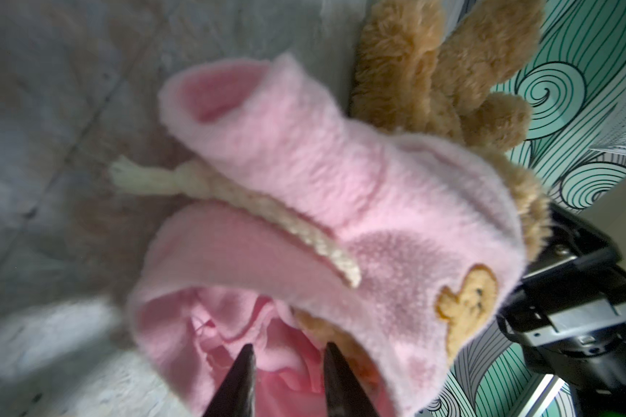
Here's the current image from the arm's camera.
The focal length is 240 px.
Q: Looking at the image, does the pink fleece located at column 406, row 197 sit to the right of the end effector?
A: Yes.
